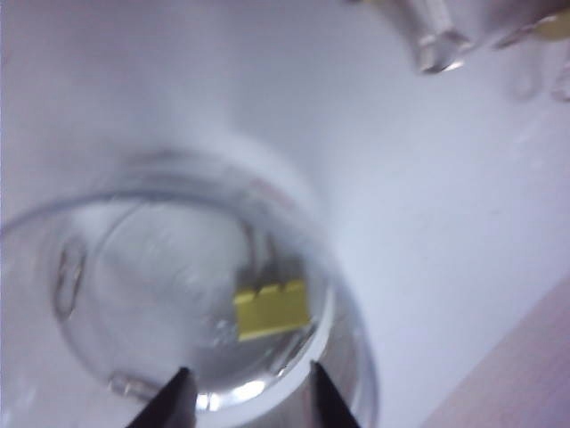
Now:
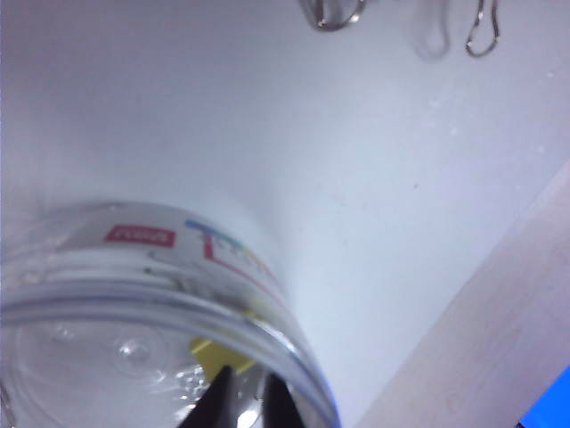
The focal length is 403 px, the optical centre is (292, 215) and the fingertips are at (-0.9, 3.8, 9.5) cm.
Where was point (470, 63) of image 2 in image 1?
[558, 107]
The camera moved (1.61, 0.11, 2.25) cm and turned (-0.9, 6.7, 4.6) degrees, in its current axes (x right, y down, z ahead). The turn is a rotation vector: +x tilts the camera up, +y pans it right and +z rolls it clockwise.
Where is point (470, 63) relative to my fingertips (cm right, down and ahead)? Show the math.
Match in image 1: (558, 107)
Lens distortion: small
With the camera's turn undone = (558, 107) rotated by (0.9, -6.7, -4.6) degrees = (487, 89)
Parallax in y = 89 - 63 = 26 px
Pixels from centre = 89 - 215 = -126 px
Depth = (focal length × move down - pixels from centre × move ahead) / parallax = (403 × 0.11 - (-126) × 2.25) / 26 = (44.33 - (-283.5)) / 26 = 327.83 / 26 = 12.6 cm
Right of the camera = (x - centre x) × depth / focal length = (470 - 292) × 12.6 / 403 = 5.6 cm
Down from the camera = (y - centre y) × depth / focal length = (63 - 215) × 12.6 / 403 = -4.8 cm
Offset = (right, down, depth) - fingertips = (5.6, -4.8, 12.6) - (-0.9, 3.8, 9.5) = (6.5, -8.6, 3.1) cm
Between the fingers? no
